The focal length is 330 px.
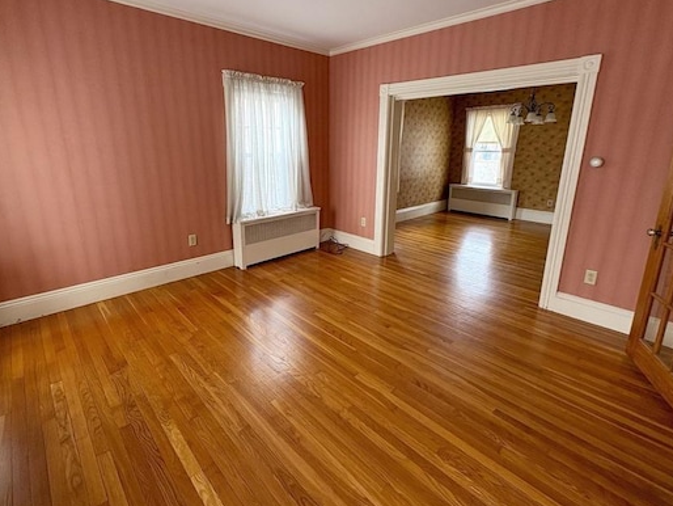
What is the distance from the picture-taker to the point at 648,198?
2453 mm

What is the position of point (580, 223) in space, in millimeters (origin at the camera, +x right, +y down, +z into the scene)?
(1991, -259, 2777)

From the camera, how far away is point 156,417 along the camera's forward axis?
1816 millimetres

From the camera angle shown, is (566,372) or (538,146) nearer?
(566,372)

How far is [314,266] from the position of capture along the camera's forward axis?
4000 millimetres

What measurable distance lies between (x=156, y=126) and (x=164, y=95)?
0.99ft

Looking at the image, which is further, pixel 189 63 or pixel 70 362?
pixel 189 63

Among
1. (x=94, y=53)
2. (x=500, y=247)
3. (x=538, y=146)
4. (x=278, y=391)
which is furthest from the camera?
(x=538, y=146)

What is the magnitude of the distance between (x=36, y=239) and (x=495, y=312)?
12.7ft

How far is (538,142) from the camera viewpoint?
6.12 meters

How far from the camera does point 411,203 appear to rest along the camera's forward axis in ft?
21.6

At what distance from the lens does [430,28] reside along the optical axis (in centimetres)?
325

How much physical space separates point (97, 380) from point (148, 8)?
2.99 m

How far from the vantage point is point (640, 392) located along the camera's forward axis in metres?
2.13

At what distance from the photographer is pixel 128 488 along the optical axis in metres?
1.46

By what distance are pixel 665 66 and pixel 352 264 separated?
308cm

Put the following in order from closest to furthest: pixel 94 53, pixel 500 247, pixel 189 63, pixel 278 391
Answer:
pixel 278 391, pixel 94 53, pixel 189 63, pixel 500 247

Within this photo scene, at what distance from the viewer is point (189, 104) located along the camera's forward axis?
3.11 metres

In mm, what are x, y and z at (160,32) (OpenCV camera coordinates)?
(-1596, -2002, 2802)

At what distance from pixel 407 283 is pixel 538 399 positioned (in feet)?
5.47

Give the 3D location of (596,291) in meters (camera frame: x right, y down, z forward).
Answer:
(2.11, 0.30, 2.81)

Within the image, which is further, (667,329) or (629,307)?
(629,307)

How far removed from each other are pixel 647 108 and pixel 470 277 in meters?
2.04
